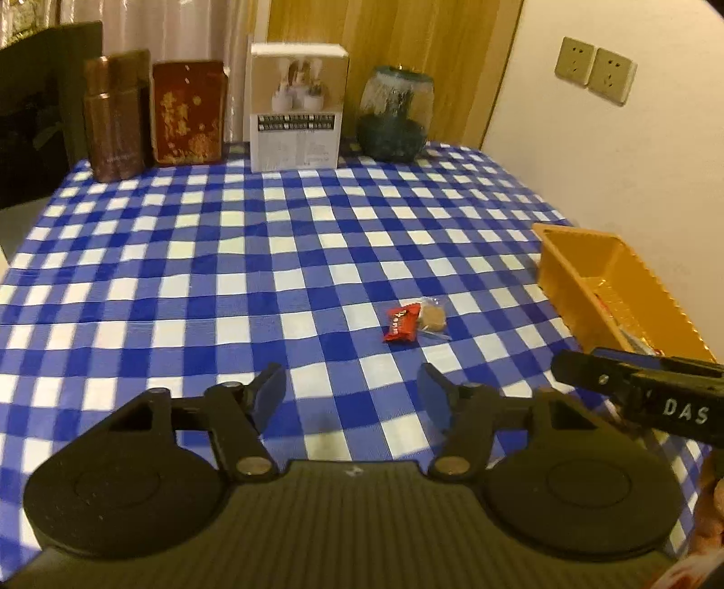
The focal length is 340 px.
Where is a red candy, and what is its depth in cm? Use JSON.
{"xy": [403, 317], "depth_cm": 27.1}
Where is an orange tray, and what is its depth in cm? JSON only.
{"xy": [632, 287], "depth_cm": 35.4}
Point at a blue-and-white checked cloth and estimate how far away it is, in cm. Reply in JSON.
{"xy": [179, 279], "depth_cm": 28.8}
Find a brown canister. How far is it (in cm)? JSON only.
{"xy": [116, 107], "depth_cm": 33.5}
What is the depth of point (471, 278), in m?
0.35
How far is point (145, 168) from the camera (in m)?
0.43
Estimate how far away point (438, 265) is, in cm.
36.1
